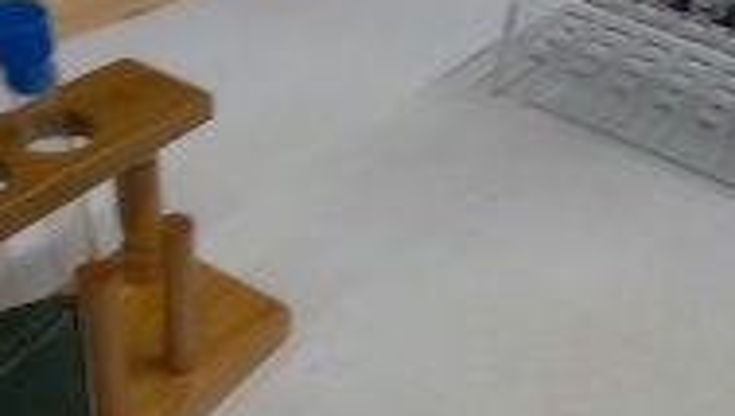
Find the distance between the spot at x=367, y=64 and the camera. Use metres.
The depth is 0.488 metres.

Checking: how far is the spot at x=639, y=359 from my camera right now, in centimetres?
31.3 centimetres or so.

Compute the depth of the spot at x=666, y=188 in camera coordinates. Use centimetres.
Its depth is about 41.6 centimetres.

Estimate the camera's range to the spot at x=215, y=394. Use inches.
I'd say 10.7 inches.

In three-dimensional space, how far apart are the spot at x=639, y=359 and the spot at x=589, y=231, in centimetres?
Looks like 8.0 centimetres.

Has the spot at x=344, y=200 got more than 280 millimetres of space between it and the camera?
yes

